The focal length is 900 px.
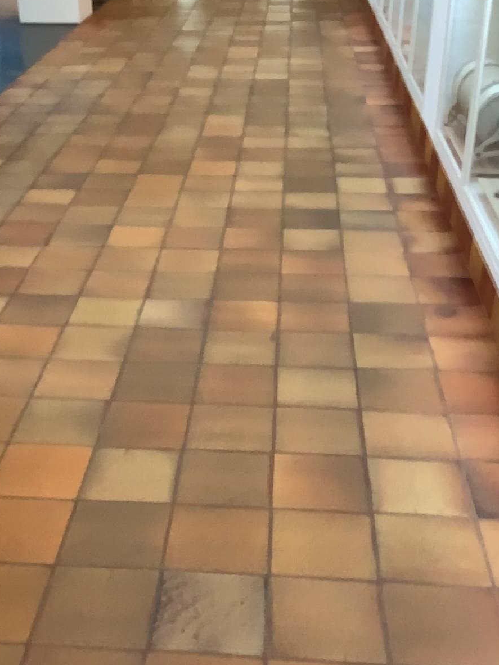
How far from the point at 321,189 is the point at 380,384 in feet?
6.12

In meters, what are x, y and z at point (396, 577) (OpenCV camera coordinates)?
(0.34, 0.57, 2.07)

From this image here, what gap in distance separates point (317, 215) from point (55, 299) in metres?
1.39

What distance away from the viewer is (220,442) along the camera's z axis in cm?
256

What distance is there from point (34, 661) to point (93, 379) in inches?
46.0

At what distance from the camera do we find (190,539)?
2.18 m

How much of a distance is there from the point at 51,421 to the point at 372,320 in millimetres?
1239

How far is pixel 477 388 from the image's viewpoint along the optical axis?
2.85 meters

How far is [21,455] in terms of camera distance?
2.48 meters

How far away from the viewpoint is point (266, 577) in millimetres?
2062

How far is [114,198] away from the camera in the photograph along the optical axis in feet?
14.4

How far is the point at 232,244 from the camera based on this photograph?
3.89m

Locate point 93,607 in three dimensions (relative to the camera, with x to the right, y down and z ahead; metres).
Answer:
(-0.35, 0.61, 1.97)

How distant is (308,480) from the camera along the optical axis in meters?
2.40

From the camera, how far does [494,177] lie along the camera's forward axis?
12.6 feet

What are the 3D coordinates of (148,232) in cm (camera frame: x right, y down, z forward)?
(-45, -44, 401)
